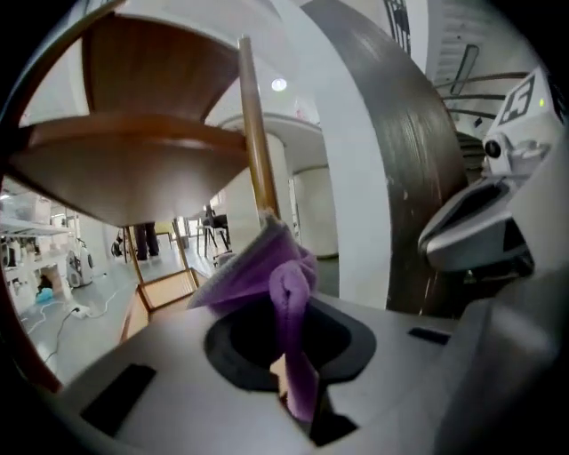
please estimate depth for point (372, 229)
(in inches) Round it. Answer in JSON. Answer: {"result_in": 8}
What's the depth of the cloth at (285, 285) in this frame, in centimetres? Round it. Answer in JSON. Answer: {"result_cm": 8}
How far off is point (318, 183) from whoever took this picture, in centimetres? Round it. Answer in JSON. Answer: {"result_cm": 105}
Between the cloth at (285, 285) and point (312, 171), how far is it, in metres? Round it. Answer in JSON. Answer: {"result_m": 1.12}
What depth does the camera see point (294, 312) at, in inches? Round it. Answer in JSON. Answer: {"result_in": 3}
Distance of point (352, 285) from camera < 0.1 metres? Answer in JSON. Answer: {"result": false}
